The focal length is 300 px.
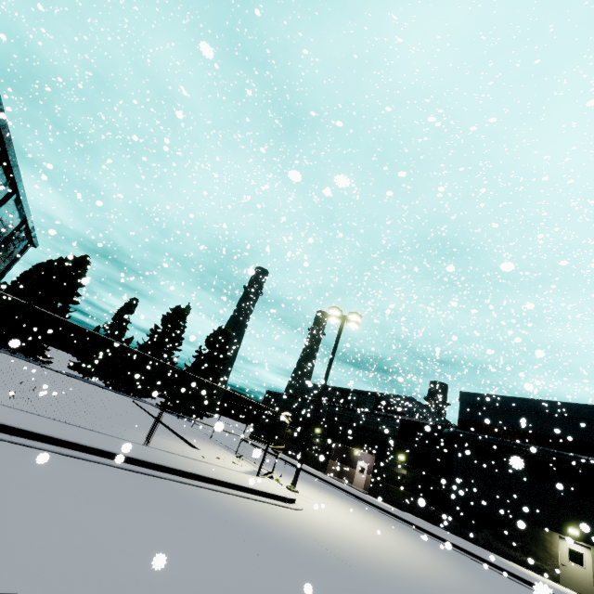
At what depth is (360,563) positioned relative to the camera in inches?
324

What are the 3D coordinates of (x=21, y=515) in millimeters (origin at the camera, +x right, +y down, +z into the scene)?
(-4108, 3263, 4434)

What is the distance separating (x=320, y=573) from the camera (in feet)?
21.6

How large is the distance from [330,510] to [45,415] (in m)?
12.6

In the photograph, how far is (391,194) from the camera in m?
6.95

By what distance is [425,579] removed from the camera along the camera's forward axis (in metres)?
9.11

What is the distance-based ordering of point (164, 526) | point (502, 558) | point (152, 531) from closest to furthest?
1. point (152, 531)
2. point (164, 526)
3. point (502, 558)

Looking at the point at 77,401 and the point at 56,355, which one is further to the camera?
the point at 56,355

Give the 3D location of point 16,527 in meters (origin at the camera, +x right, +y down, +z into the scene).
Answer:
(-3.90, 3.20, 4.12)

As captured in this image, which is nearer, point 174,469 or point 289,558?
point 289,558

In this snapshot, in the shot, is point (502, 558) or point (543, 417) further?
point (543, 417)

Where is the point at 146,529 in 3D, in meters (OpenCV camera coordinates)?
(-2.79, 4.30, 5.50)

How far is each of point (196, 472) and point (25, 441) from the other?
4.82m

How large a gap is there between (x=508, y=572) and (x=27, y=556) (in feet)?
68.6

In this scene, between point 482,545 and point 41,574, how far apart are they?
92.0 ft

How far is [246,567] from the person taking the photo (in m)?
5.52

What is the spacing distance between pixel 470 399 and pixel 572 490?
27.2ft

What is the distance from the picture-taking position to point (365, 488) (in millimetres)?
31266

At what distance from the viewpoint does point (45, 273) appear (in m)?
44.7

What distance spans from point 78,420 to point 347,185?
44.4 feet

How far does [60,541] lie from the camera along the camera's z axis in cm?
420

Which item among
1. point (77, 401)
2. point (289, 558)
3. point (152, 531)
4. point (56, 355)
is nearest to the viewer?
point (152, 531)

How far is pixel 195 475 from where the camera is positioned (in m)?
9.90
